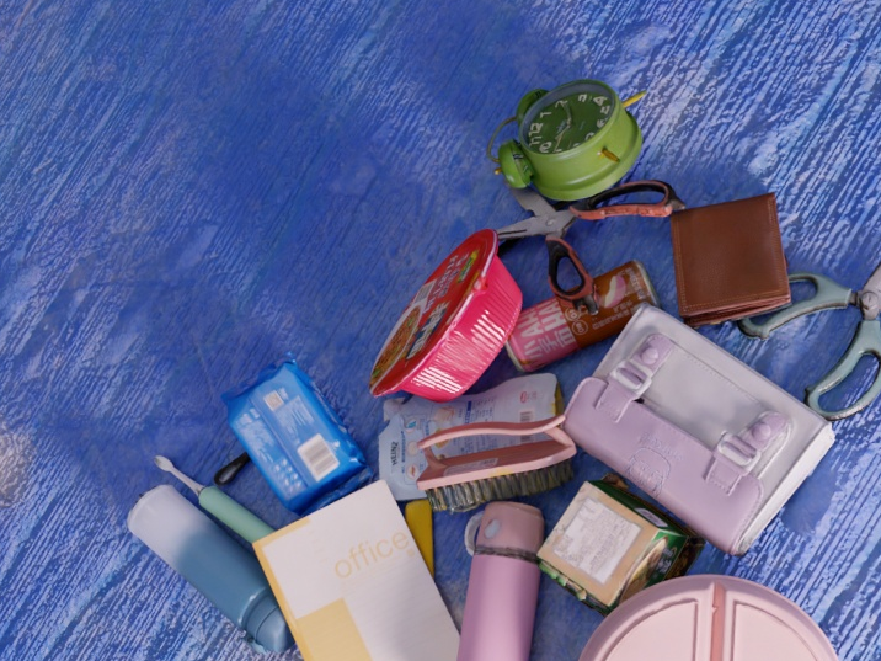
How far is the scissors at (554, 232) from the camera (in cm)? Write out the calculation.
Opposite edges: (665, 182), (563, 301)
Physical size across the view ≈ 15.0 cm
Size in pixels = √((665 - 563)² + (301 - 182)²) = 157 px
Focal length ≈ 1130 px
Depth = focal length · physical size / size in pixels = 1130 · 15.0 / 157 = 108.0 cm
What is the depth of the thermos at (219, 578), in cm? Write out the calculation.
Opposite edges: (139, 498), (292, 642)
Physical size across the view ≈ 21.2 cm
Size in pixels = √((292 - 139)² + (642 - 498)²) = 210 px
Depth = focal length · physical size / size in pixels = 1130 · 21.2 / 210 = 114.1 cm
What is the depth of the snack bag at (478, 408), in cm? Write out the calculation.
Opposite edges: (377, 445), (563, 410)
Physical size across the view ≈ 18.4 cm
Size in pixels = √((563 - 377)² + (445 - 410)²) = 189 px
Depth = focal length · physical size / size in pixels = 1130 · 18.4 / 189 = 110.0 cm
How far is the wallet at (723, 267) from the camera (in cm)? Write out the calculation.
Opposite edges: (717, 203), (736, 319)
Physical size across the view ≈ 10.9 cm
Size in pixels = √((736 - 717)² + (319 - 203)²) = 118 px
Depth = focal length · physical size / size in pixels = 1130 · 10.9 / 118 = 104.4 cm
